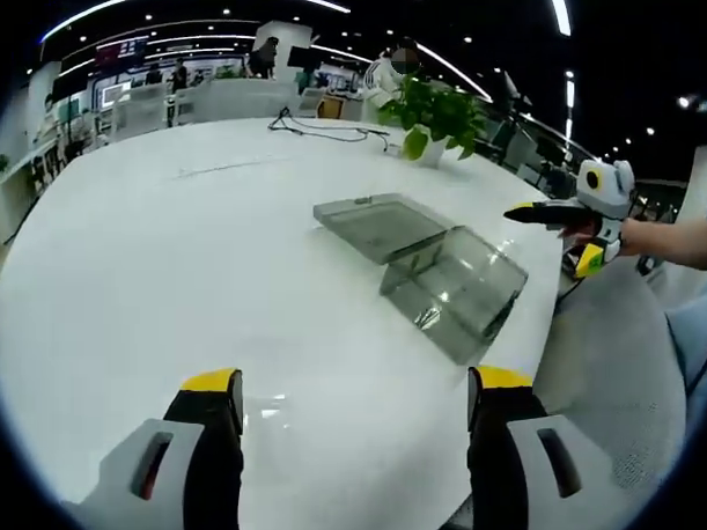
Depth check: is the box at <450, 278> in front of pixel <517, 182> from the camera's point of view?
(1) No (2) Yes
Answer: 2
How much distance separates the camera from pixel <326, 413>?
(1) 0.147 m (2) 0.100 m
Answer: 1
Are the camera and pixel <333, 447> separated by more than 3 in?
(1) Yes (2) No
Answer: 1
